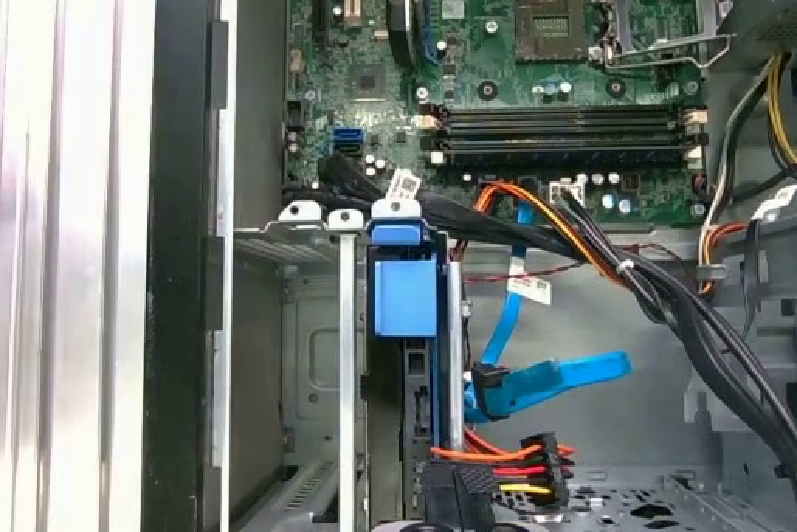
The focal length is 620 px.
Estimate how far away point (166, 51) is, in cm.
20.8
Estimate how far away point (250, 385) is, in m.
0.295
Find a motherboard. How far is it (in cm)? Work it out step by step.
Location: (472, 20)
Opposite edges: (289, 51), (698, 51)
Apparent size = 698 − 289 = 409 px
True size ≈ 23.6 cm
Distance = focal length × true size / apparent size = 620 × 23.6 / 409 = 35.8 cm
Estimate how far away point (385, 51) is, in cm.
36.9
